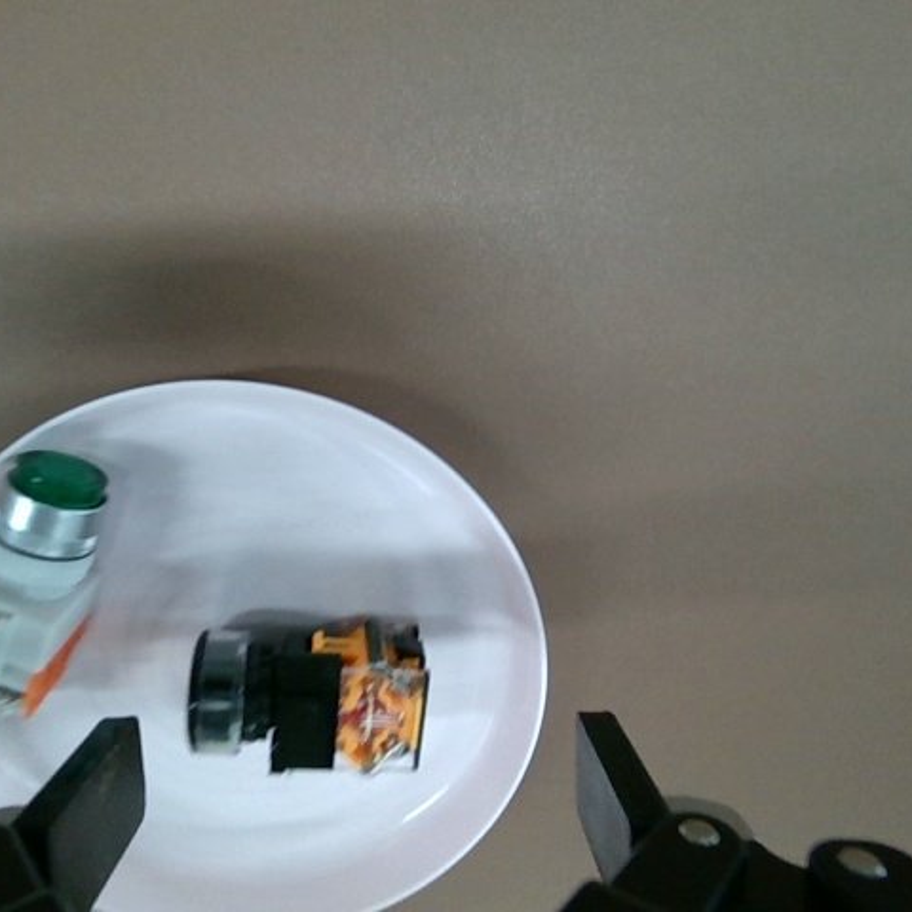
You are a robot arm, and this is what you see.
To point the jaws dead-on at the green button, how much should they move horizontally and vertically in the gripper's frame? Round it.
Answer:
left 8cm, up 5cm
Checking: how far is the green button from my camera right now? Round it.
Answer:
19cm
